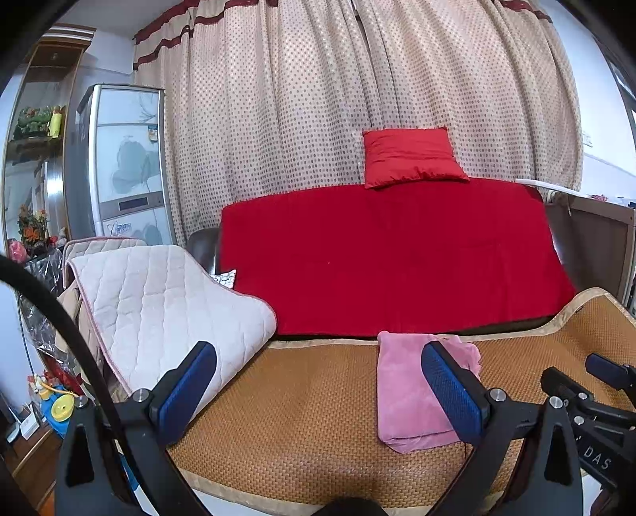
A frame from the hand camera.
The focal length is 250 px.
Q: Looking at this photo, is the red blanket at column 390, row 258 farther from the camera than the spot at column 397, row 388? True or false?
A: true
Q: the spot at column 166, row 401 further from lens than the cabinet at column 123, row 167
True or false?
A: false
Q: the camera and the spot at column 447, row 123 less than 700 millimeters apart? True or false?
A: false
